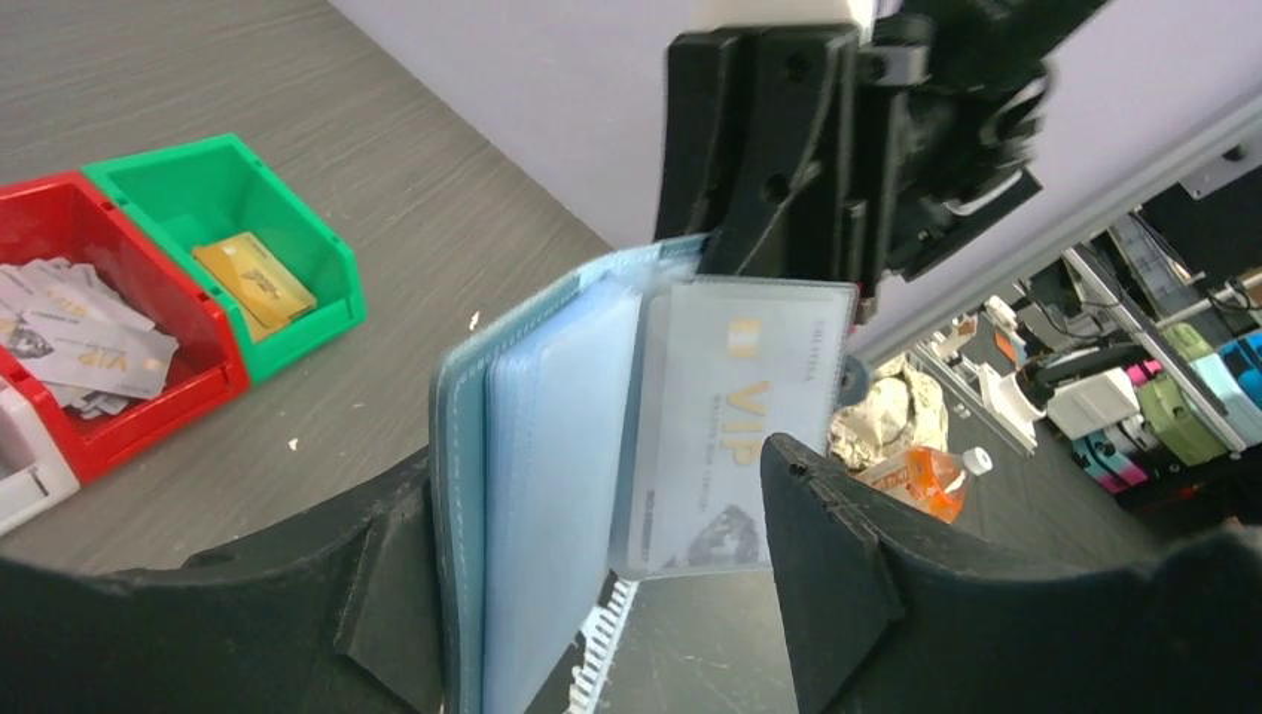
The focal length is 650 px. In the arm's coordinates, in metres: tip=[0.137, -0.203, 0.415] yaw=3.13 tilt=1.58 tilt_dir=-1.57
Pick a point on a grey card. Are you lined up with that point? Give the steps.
Grey card: at (737, 432)
Where the gripper would land, going straight down: below the image
Offset right in the image ≈ 0.041 m
Offset up in the image ≈ 0.018 m
Image right, in the arm's axes = (cos(yaw), sin(yaw)) = (cos(3.13), sin(3.13)) = (-1.000, 0.012)
Image up, in the arm's axes = (-sin(yaw), cos(yaw)) = (-0.012, -1.000)
Move = offset right × image right + offset up × image up = 0.041 × (-1.000, 0.012) + 0.018 × (-0.012, -1.000) = (-0.041, -0.018) m
Target = tip + move = (0.137, -0.203) + (-0.041, -0.018) = (0.096, -0.221) m
Length of the move = √((-0.041)² + (-0.018)²) = 0.045 m
Lined up (within 0.02 m)? 0.045 ≥ 0.02, so no
